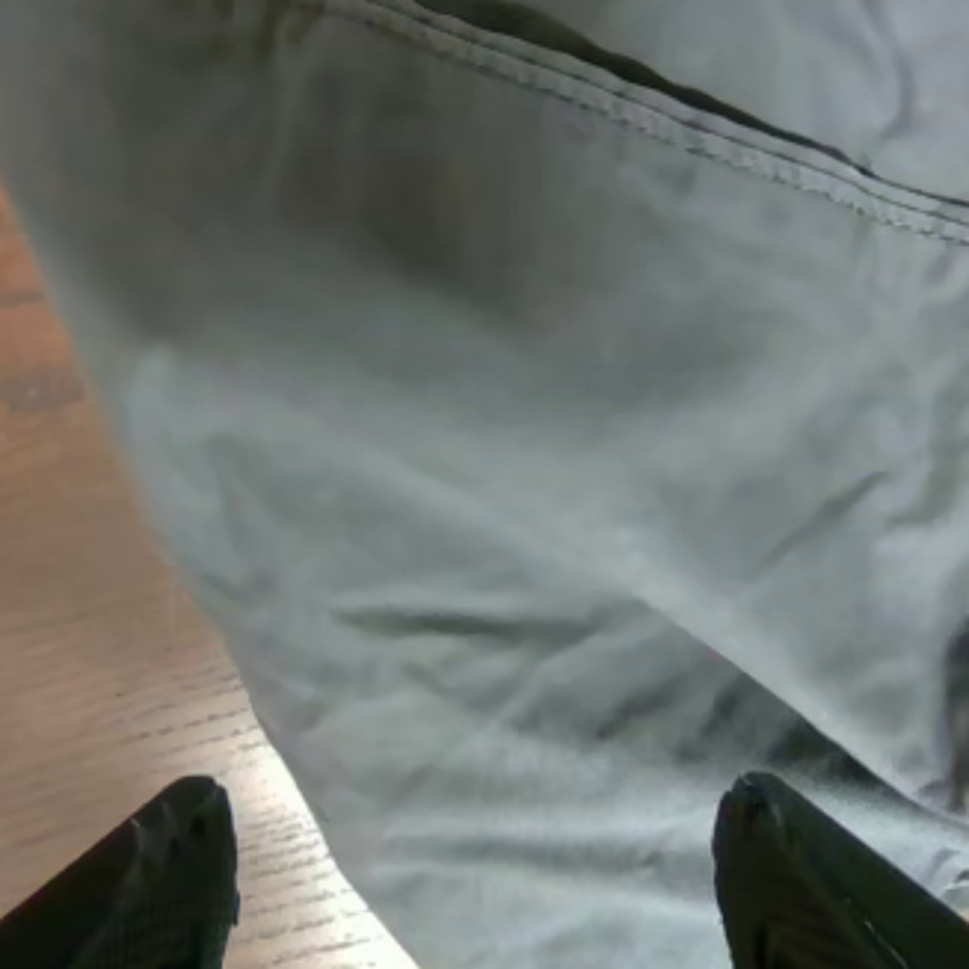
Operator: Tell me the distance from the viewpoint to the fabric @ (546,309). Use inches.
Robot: 7.0 inches
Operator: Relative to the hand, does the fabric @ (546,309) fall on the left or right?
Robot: Right
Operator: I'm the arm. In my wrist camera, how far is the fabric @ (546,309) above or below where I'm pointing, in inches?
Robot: Up 0.9 inches
